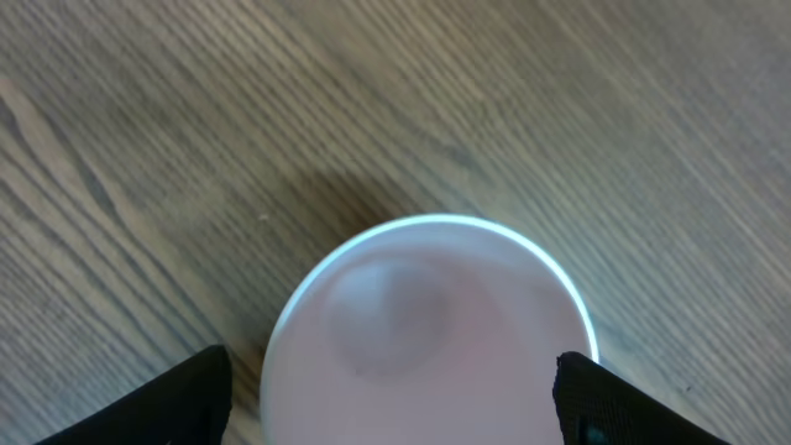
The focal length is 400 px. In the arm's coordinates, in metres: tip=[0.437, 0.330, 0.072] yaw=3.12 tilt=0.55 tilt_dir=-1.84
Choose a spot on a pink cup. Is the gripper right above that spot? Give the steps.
Pink cup: at (425, 334)
Where the gripper would land: (369, 318)
Gap right in the image ≈ 0.023 m
Gap up in the image ≈ -0.007 m
Image right, in the arm's axes = (cos(yaw), sin(yaw)) = (cos(3.12), sin(3.12)) = (-1.000, 0.022)
Image up, in the arm's axes = (-sin(yaw), cos(yaw)) = (-0.022, -1.000)
Move = gap right * image right + gap up * image up = 0.023 * (-1.000, 0.022) + (-0.007) * (-0.022, -1.000) = (-0.023, 0.008) m
Target = tip + move = (0.437, 0.330) + (-0.023, 0.008) = (0.414, 0.338) m
Length of the move = sqrt((-0.023)^2 + 0.008^2) = 0.024 m
Lined up (within 0.02 m)? 0.024 >= 0.02, so no
